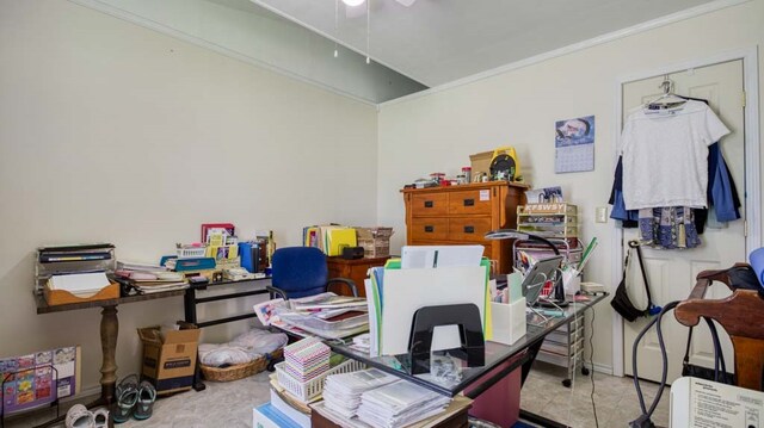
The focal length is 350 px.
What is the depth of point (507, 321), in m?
1.299
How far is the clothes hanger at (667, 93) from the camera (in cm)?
260.4
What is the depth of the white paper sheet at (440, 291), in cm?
110.4
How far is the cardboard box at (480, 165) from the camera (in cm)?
332.4
